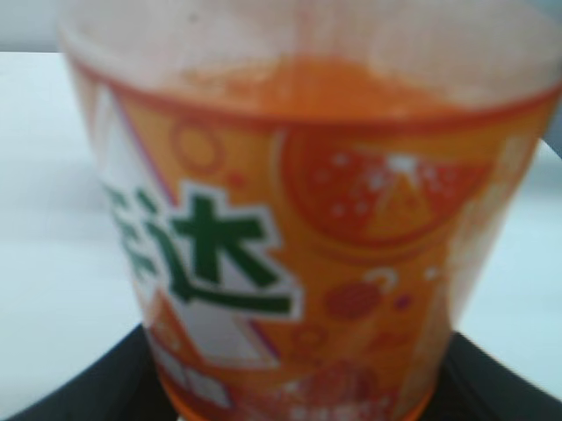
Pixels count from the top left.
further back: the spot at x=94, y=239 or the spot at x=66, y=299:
spot at x=94, y=239
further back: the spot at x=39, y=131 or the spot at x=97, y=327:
spot at x=39, y=131
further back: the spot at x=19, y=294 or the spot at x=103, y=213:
spot at x=103, y=213
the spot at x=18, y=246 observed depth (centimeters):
22
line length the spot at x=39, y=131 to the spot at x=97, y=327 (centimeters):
18
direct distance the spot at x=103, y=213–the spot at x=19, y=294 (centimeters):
6
